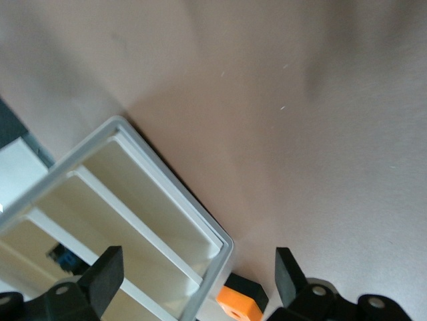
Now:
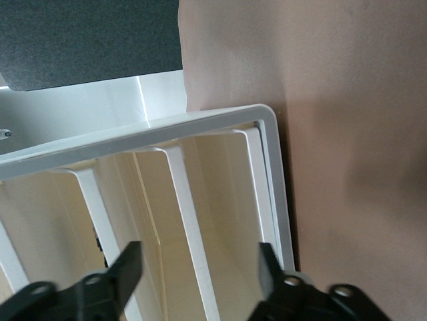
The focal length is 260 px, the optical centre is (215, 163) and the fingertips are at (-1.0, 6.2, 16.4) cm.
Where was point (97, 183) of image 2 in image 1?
[46, 215]
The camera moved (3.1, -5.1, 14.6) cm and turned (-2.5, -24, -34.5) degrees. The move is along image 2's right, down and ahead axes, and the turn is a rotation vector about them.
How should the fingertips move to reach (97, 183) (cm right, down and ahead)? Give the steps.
Same point in image 1: (46, 215)
Lens distortion: small
With the camera's turn undone = (46, 215) rotated by (2.5, 24, 34.5) degrees = (172, 137)
Disparity in x = 172 - 97 = 75 px
Pixels from centre = 172 - 215 = -43 px
Depth = (focal length * move right - pixels from centre * move ahead) / disparity = (260 * 3.1 - (-43) * 14.6) / 75 = (806 - (-627.8)) / 75 = 1433.8 / 75 = 19.1 cm
Right of the camera = (x - centre x) * depth / focal length = (97 - 215) * 19.1 / 260 = -8.7 cm
Down from the camera = (y - centre y) * depth / focal length = (183 - 163) * 19.1 / 260 = 1.5 cm
From the fingertips = (right, down, depth) - fingertips = (-8.7, 1.5, 19.1) - (-1.0, 6.2, 16.4) = (-7.7, -4.7, 2.7) cm
If I closed now, would that point be between the fingertips? no
